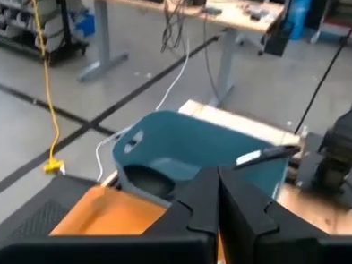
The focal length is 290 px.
The scene depth at the dark utensil at 152,180 is 0.5 m.
The scene depth at the spot at 307,51 is 3.7 m.
The scene depth at the spot at 168,107 is 2.4 m.
